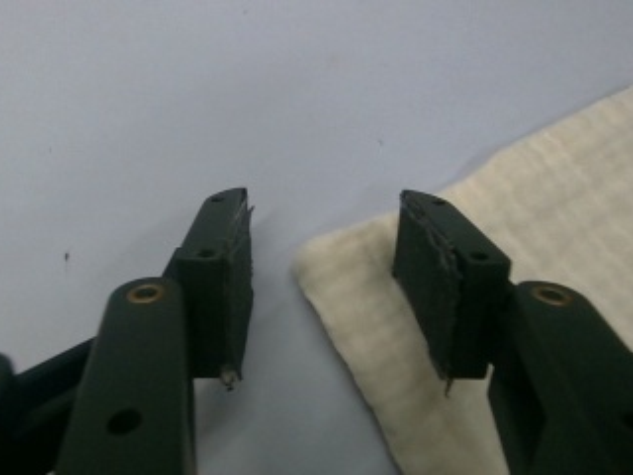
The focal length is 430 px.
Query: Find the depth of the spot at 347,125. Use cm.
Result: The spot at 347,125 sits about 13.2 cm away.
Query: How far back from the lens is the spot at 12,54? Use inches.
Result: Approximately 5.3 in.
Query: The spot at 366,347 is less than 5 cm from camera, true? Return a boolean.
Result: False
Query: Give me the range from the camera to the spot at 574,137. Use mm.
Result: 137 mm from the camera.
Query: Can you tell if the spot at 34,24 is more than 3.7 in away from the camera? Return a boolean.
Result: True
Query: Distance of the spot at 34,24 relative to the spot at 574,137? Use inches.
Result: roughly 7.2 in
